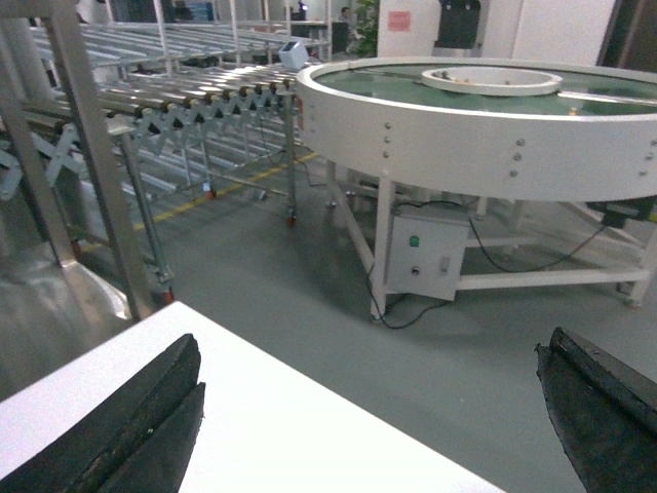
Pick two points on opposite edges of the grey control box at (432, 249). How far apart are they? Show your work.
True span ≈ 25.5 cm
Edge pixels: (392, 243), (463, 254)
Span in the image = √((463 − 392)² + (254 − 243)²) = 72 px
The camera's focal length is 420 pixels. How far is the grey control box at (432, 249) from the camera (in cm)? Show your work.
Distance = focal length × true span ÷ span in the image = 420 × 25.5 ÷ 72 = 148.8 cm
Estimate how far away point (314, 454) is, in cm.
38.1
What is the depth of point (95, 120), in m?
0.687
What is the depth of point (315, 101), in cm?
154.7
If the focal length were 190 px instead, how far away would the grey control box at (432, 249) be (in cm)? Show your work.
Distance = focal length × true span ÷ span in the image = 190 × 25.5 ÷ 72 = 67.3 cm
